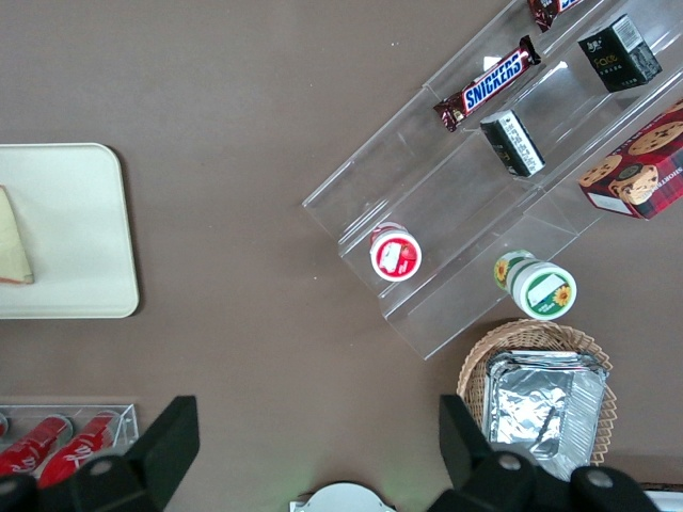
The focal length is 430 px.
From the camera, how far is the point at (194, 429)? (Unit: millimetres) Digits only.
139
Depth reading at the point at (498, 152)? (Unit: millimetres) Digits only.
464
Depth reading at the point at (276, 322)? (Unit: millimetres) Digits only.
635
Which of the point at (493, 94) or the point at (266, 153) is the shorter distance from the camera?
point at (493, 94)
